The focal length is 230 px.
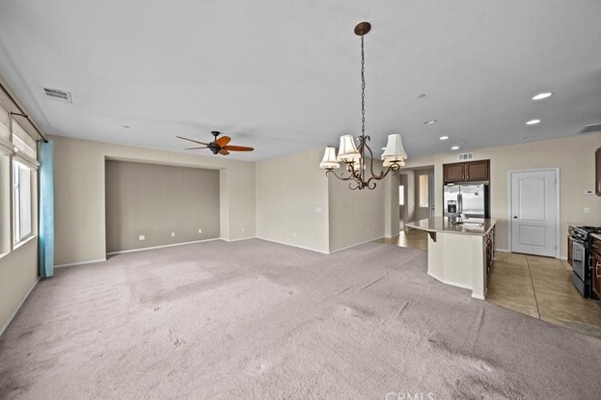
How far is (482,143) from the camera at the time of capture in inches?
205

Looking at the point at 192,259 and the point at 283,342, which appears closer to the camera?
the point at 283,342

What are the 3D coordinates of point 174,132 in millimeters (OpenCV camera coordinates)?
(-2375, -1264, 4253)

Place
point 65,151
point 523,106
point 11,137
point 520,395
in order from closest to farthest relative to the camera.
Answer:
point 520,395 < point 11,137 < point 523,106 < point 65,151

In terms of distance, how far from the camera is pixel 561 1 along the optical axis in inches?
59.7

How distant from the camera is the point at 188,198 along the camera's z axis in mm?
6869

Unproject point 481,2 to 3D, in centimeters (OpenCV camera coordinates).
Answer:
(117, -128, 151)

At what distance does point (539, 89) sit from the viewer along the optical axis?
2.69m

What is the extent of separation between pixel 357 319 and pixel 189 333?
69.3 inches

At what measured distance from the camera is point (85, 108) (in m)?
3.13

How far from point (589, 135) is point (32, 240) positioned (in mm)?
10144

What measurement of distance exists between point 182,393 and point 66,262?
481 centimetres

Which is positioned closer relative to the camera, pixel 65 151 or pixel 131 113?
pixel 131 113

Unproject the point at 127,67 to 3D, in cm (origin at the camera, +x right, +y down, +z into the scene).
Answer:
(-166, -127, 218)

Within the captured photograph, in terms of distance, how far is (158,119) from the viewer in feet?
11.7

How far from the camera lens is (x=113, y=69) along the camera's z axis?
7.24 ft

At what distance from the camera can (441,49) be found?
1.96 m

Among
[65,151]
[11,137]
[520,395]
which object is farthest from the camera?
[65,151]

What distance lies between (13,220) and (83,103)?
1669 mm

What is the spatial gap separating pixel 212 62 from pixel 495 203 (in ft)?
22.1

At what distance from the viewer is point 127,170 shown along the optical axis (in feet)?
19.0

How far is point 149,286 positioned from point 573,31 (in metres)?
5.37
